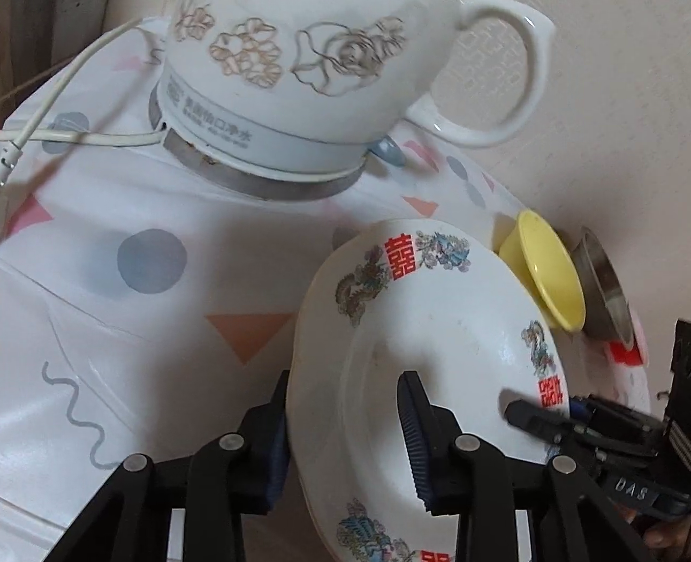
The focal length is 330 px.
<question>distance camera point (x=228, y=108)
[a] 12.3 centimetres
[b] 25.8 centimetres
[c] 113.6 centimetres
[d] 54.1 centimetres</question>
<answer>a</answer>
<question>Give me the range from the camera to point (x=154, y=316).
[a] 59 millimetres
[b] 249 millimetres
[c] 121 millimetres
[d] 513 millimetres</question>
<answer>c</answer>
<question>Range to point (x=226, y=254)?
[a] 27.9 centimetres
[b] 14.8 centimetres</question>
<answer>b</answer>
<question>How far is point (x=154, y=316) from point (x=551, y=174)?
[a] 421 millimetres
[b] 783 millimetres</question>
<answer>a</answer>
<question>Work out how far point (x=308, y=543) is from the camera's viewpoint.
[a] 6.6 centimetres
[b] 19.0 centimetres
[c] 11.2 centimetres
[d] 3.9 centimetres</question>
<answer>c</answer>
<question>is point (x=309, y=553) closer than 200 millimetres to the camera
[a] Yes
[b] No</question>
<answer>a</answer>
